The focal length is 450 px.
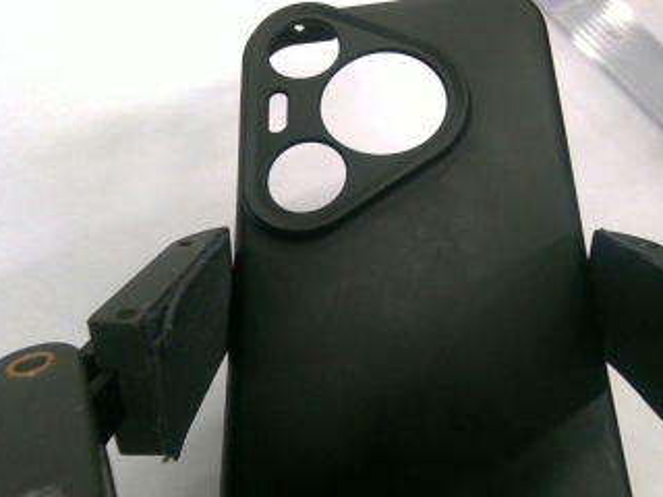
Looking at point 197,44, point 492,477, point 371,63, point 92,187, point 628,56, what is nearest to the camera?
point 492,477

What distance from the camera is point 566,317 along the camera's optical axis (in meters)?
0.083

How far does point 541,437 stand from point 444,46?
8.4cm

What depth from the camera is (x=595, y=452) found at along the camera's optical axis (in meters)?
0.076

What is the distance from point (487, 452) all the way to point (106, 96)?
18.9cm

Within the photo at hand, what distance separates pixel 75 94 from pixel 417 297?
0.169m

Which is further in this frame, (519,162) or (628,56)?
(628,56)

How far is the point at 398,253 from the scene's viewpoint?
8.9cm

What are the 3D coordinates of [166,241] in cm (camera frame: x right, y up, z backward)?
(-5.9, 0.3, -16.7)

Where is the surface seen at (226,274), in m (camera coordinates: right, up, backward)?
(-0.021, -0.005, -0.092)

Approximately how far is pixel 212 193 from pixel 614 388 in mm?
187

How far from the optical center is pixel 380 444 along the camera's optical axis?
81 millimetres

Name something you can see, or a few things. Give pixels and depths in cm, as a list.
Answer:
- matte black case (411, 311): 8.6 cm

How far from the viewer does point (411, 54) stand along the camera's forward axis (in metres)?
0.101

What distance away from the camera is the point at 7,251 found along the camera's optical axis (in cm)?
15.2

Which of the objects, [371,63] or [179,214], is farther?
[371,63]

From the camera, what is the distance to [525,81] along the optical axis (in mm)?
96

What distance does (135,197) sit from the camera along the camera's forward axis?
172mm
